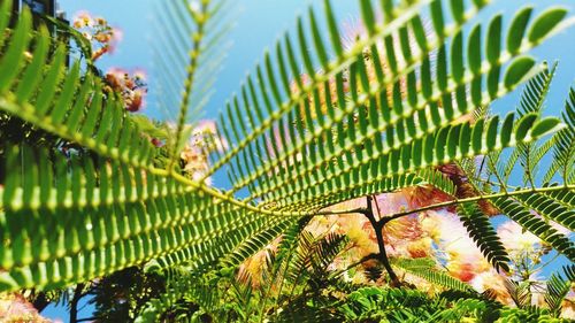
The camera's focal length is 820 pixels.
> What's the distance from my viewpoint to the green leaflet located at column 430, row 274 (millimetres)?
802 mm.
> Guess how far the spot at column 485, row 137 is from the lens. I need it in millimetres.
521 mm.
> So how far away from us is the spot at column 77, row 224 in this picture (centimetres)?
47.4 cm.
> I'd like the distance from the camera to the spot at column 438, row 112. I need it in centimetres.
49.2 cm.
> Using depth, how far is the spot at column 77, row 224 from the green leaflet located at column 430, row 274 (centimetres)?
42.5 cm.
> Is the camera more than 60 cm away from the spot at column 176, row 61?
Nope.
